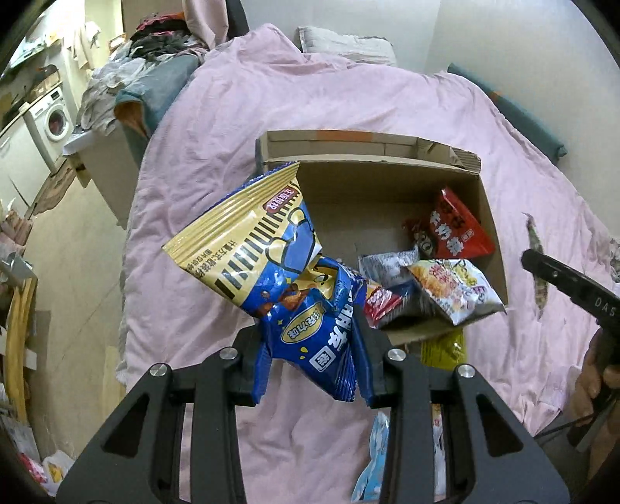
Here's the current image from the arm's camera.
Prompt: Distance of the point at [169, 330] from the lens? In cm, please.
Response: 25.2 cm

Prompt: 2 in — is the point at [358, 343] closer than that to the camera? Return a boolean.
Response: false

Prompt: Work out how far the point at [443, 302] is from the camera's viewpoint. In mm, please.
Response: 201 mm

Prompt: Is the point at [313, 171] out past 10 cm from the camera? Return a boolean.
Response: true

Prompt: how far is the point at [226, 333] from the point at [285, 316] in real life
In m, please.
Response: 0.214 m

